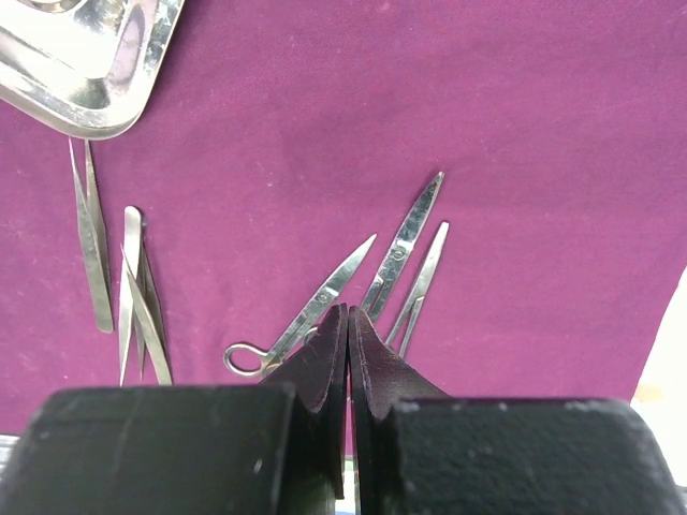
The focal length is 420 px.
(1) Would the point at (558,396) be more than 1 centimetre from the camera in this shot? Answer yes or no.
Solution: yes
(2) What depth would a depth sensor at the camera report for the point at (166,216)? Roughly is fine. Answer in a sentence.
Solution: I'd estimate 21 centimetres.
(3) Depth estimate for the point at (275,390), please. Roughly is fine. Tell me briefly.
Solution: Maybe 3 centimetres.
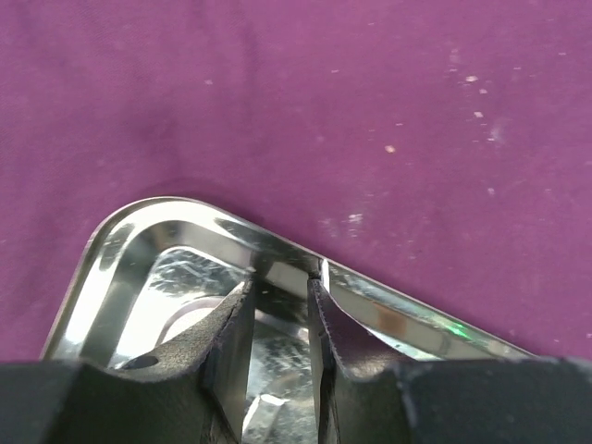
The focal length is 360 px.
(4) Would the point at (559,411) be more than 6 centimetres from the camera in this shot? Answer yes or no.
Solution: no
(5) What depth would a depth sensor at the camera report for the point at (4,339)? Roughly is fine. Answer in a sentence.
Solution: I'd estimate 14 centimetres.
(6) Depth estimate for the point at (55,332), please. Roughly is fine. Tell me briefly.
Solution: Maybe 14 centimetres.
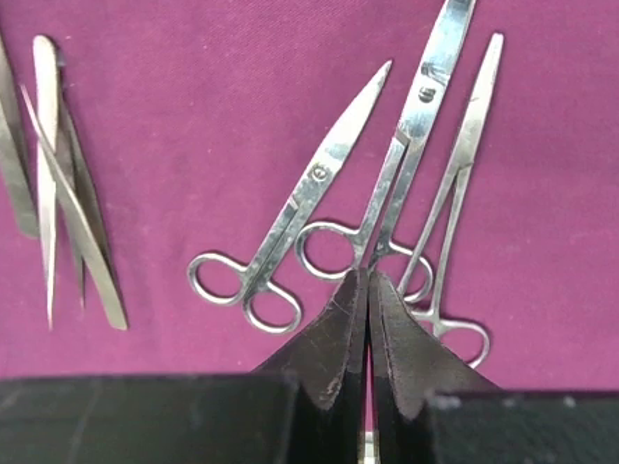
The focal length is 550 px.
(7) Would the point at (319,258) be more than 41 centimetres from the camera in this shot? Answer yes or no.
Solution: no
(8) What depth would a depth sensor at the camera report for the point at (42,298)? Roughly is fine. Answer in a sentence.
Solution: I'd estimate 29 centimetres.
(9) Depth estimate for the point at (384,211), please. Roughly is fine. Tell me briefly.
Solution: Maybe 20 centimetres.
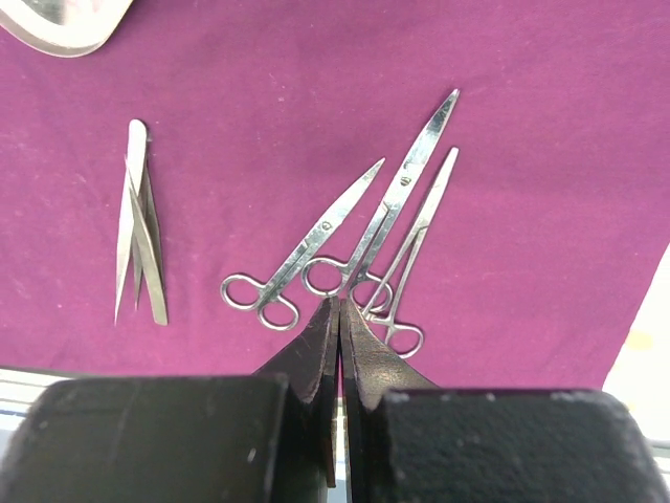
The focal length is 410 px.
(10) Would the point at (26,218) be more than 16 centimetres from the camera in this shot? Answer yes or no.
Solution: yes
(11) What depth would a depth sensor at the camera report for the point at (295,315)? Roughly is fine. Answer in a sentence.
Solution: I'd estimate 26 centimetres.
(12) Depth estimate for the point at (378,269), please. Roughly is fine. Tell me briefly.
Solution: Maybe 24 centimetres.
